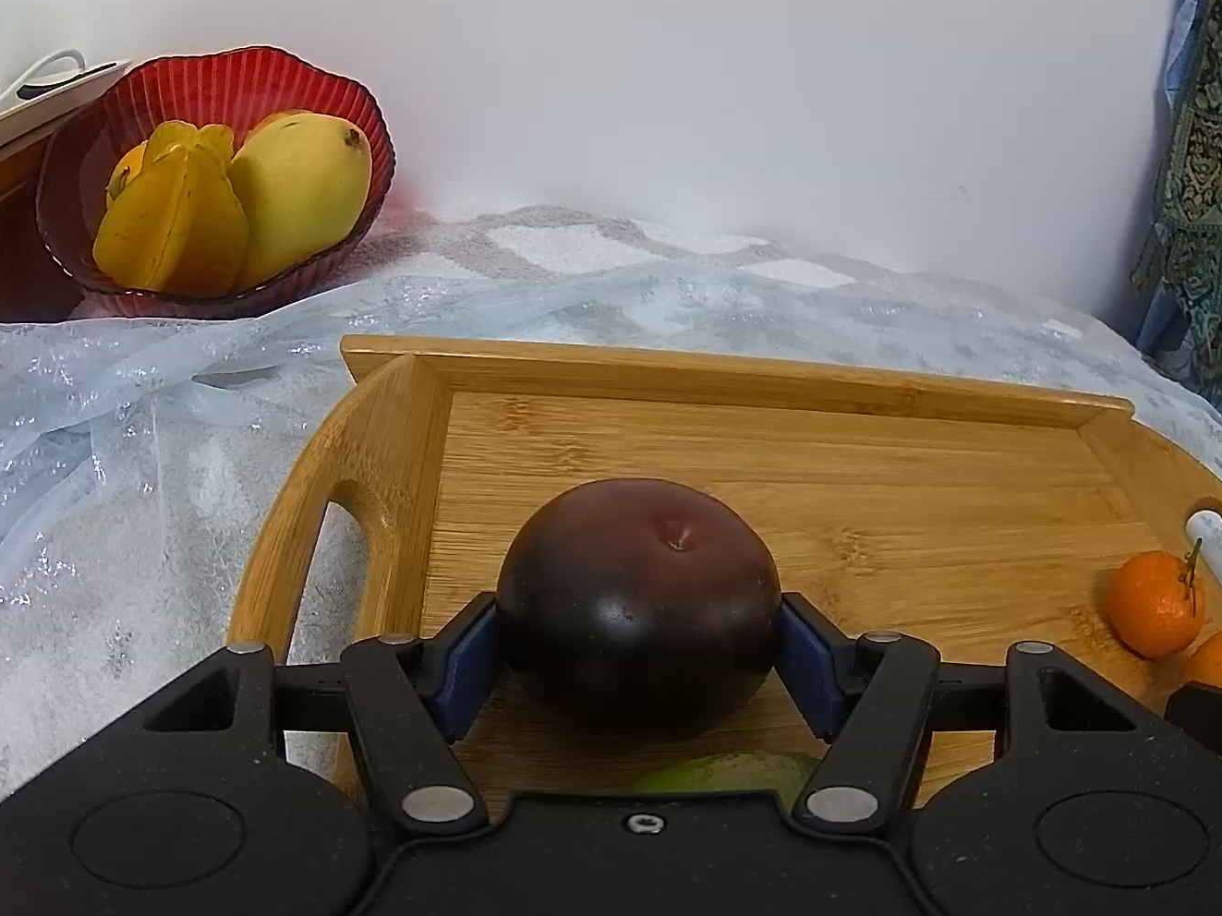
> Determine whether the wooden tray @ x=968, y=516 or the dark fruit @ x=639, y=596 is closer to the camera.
The dark fruit.
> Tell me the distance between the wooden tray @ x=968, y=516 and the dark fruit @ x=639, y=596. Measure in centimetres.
~16.8 centimetres.
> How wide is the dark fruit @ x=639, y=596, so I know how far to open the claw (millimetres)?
~56 millimetres.
